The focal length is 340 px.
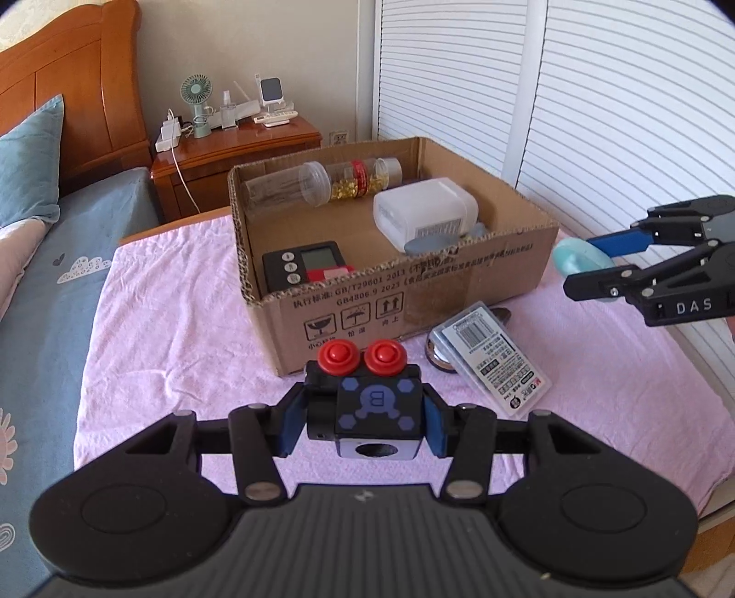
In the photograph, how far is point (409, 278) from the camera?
217 mm

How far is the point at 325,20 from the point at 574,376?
1.314 m

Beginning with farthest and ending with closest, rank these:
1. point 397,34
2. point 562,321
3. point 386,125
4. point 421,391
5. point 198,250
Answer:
point 386,125
point 397,34
point 198,250
point 562,321
point 421,391

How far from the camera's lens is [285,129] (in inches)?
34.39

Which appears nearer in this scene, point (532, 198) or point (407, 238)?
point (407, 238)

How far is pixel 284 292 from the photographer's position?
187 mm

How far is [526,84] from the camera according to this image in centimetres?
51.6

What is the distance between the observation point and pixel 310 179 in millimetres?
354

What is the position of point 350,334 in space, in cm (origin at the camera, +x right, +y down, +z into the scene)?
(-0.9, 1.8, 23.2)

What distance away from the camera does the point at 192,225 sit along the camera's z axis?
0.384 meters

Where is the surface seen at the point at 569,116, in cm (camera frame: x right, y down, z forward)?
(37.3, -34.7, 46.7)

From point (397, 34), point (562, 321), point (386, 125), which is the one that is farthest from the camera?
point (386, 125)

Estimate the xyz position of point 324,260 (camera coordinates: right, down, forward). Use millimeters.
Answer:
(-34, -41, 292)

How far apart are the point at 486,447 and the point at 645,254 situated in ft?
1.865

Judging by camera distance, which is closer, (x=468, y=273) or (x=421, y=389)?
(x=421, y=389)

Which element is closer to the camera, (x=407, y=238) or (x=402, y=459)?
(x=402, y=459)

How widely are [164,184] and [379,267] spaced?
81.3 cm

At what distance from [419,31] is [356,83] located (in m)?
0.415

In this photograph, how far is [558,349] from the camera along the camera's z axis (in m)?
0.256

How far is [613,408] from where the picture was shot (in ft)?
0.693

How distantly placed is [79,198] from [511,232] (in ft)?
3.447

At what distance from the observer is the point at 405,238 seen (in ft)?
0.973

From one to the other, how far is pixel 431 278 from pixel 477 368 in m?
0.069
